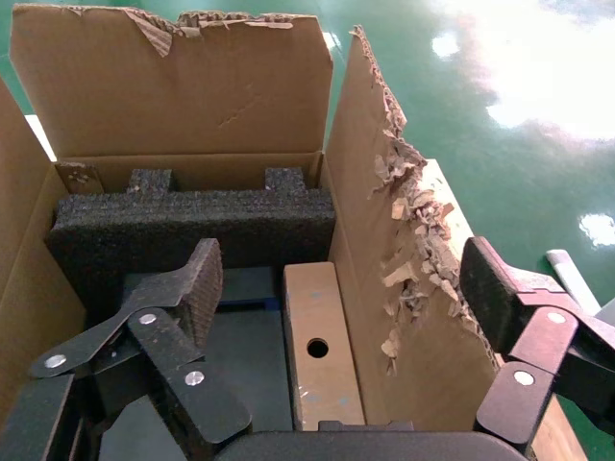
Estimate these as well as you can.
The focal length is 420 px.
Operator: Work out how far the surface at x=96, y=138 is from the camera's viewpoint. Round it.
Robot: 43cm
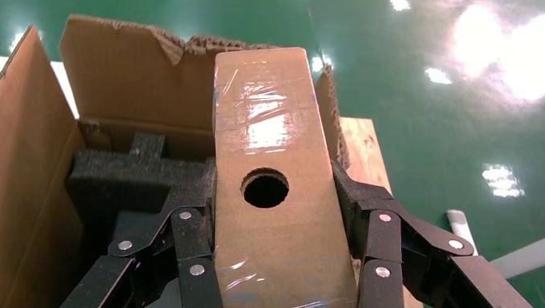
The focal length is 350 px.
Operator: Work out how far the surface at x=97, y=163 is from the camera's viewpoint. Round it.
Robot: 42cm
